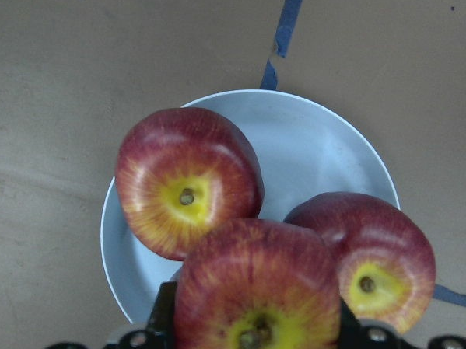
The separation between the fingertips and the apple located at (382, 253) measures 69 millimeters.
